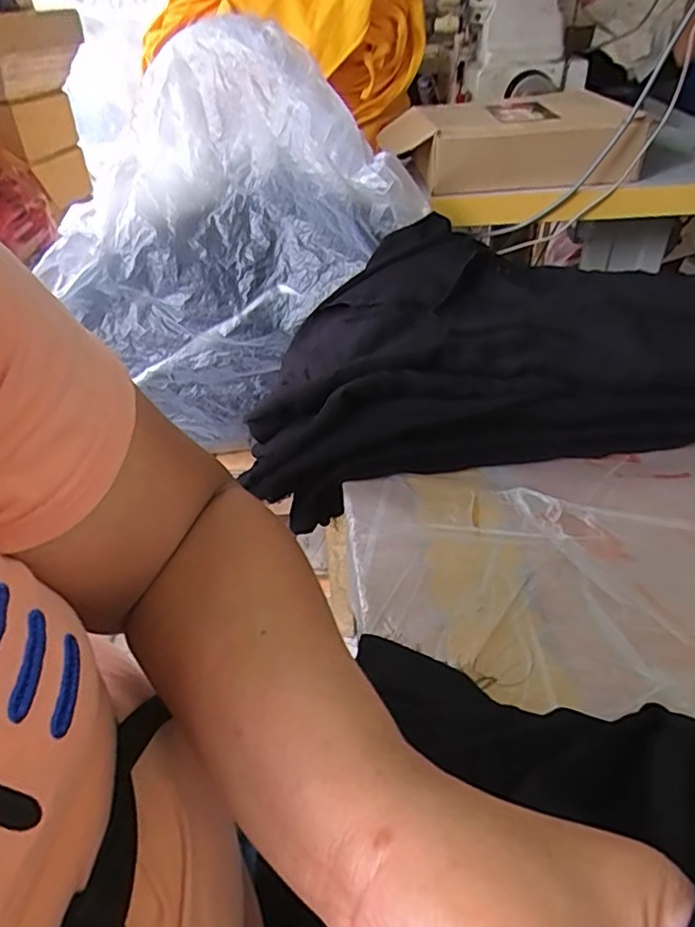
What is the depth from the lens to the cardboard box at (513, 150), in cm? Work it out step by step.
Edge pixels: (379, 147), (651, 117)
Physical size across the line of sight ≈ 36.9 cm
Size in the image = √((651 - 379)² + (147 - 117)²) = 274 px
Focal length ≈ 590 px
Distance from the camera = focal length · physical size / size in the image = 590 · 36.9 / 274 = 79.5 cm
